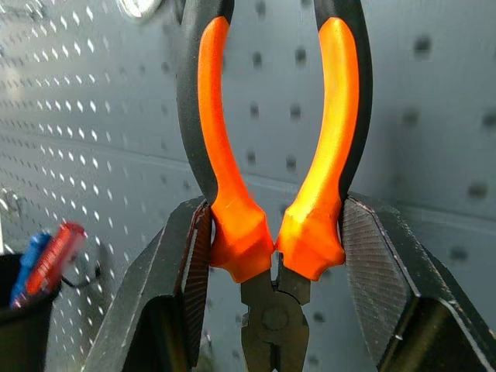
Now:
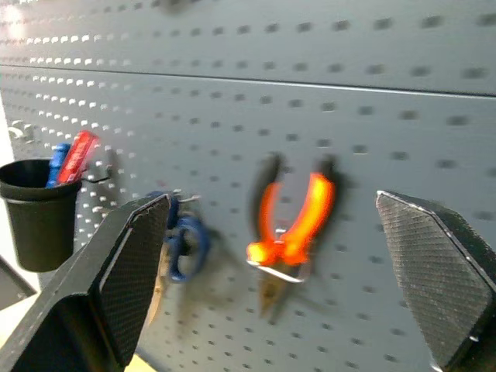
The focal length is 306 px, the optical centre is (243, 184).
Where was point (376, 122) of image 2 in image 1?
out of view
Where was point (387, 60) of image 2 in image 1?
out of view
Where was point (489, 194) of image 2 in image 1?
out of view
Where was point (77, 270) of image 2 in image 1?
on the gripper
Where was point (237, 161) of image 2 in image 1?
hidden
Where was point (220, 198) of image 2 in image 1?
hidden
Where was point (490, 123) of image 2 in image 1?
out of view
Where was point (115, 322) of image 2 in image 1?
on the gripper
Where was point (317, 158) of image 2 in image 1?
hidden
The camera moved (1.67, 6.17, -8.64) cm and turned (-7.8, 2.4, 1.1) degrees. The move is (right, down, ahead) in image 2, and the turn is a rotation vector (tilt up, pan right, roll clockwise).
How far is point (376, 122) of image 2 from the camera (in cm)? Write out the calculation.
Same point in image 1: out of view, so can't triangulate
Estimated depth ~ 19.6 cm
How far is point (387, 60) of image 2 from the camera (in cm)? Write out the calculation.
Same point in image 1: out of view, so can't triangulate
Estimated depth ~ 18.5 cm
